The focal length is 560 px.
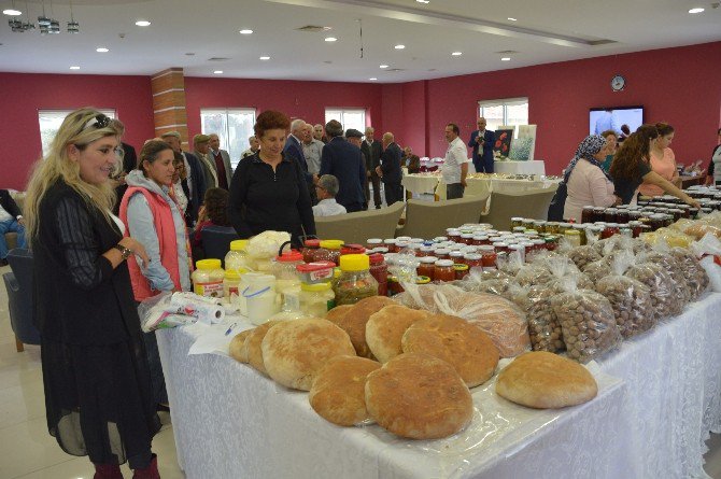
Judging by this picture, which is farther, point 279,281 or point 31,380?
point 31,380

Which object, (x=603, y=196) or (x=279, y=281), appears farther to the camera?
(x=603, y=196)

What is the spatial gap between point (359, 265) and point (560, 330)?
0.57 meters

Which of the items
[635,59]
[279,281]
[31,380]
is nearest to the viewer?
[279,281]

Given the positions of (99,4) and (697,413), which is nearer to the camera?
(697,413)

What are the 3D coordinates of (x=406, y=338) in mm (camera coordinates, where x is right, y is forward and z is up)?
(103, 1268, -223)

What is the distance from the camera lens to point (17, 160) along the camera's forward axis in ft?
35.0

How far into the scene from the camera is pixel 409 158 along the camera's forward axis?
12.3m

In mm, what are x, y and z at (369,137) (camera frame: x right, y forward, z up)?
(169, 10383, 1887)

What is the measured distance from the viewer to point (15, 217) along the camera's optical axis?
8477 mm

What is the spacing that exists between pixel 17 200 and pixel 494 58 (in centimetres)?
907

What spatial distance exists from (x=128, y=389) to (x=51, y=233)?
61 cm

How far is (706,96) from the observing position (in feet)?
33.6

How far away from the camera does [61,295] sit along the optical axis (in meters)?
1.82

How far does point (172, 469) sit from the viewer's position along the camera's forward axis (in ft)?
8.16

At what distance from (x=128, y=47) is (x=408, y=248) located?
7741 millimetres

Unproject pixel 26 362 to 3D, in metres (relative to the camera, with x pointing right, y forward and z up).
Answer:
(-2.33, 3.92, -0.85)

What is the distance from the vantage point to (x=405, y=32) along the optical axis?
8.16 m

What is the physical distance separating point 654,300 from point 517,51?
9709 millimetres

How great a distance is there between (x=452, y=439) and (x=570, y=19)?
26.4 ft

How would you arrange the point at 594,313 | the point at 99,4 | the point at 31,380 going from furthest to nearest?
the point at 99,4, the point at 31,380, the point at 594,313

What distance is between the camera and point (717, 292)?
6.51 feet

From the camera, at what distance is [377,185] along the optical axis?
10422mm
